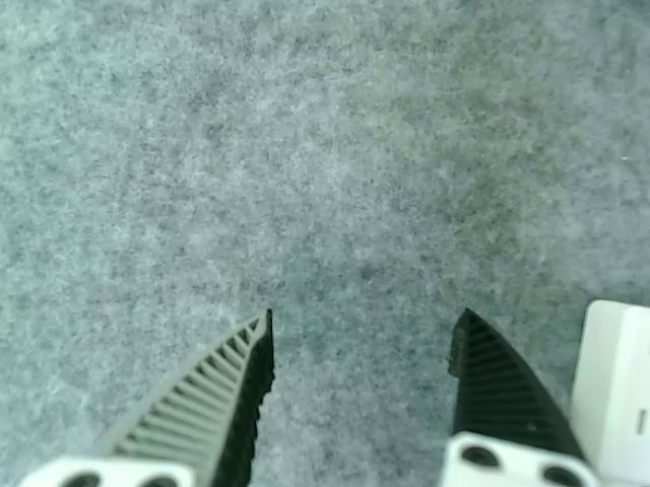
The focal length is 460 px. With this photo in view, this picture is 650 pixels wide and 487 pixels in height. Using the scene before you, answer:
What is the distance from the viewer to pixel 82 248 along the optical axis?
0.133 m

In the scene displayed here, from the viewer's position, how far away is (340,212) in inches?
5.16

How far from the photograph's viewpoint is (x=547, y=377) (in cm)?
13.8

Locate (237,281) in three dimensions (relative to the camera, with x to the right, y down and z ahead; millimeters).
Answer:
(-23, 12, 134)

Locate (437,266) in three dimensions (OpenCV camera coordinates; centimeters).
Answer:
(3.5, 0.8, 13.3)

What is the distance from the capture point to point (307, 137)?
0.129 m

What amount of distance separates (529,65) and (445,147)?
0.031 m

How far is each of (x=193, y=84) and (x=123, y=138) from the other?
2.5cm

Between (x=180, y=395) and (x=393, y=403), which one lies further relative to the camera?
(x=393, y=403)

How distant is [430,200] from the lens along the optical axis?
131 millimetres

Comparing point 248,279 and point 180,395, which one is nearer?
point 180,395

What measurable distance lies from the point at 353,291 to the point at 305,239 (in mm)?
21

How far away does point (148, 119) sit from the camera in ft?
0.422

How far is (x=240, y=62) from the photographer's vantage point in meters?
0.127

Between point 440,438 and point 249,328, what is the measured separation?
73 millimetres

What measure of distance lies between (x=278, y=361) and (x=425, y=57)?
9.6 cm

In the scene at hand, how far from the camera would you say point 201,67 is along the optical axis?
0.127 meters

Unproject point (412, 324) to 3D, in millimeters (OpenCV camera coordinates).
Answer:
(29, 25, 136)

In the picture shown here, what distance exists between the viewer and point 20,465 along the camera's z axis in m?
0.141

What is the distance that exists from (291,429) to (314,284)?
1.80 inches

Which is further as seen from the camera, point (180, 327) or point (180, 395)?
point (180, 327)
